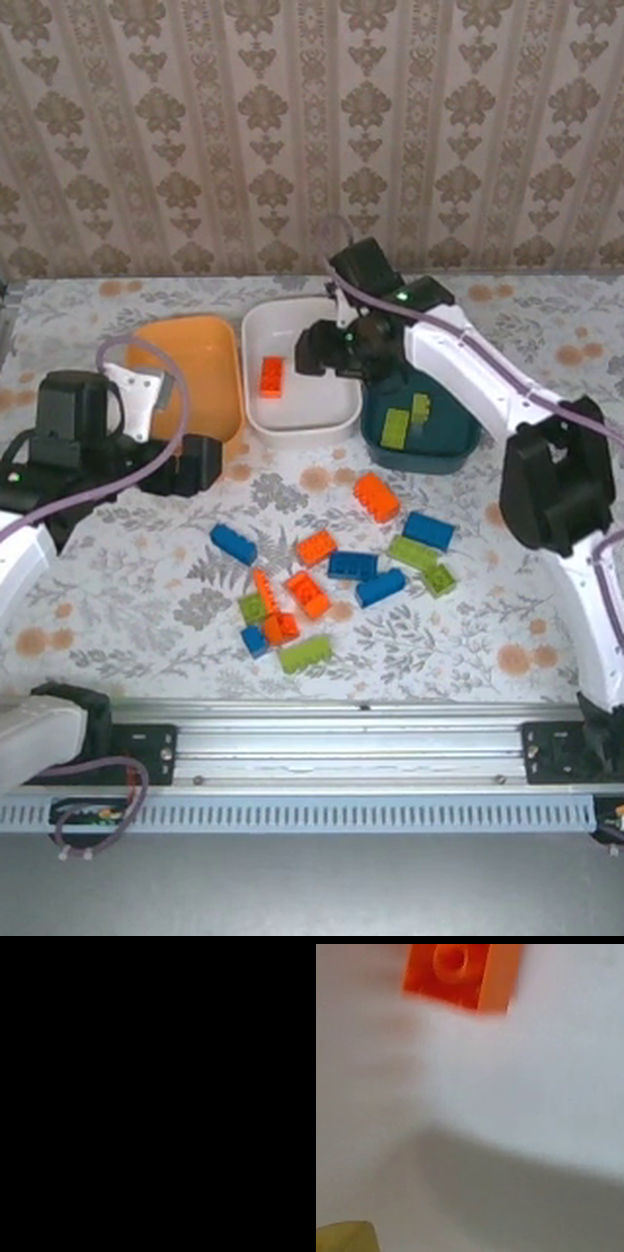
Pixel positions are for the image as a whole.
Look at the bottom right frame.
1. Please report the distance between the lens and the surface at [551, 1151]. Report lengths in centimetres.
Roughly 21 cm.
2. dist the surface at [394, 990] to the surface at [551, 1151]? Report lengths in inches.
Roughly 3 in.
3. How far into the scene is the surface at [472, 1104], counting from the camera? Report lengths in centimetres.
Roughly 22 cm.
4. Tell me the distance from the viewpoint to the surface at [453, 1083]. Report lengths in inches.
Roughly 9 in.
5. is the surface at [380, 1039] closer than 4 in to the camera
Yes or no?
No.
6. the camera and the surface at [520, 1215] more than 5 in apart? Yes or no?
Yes.
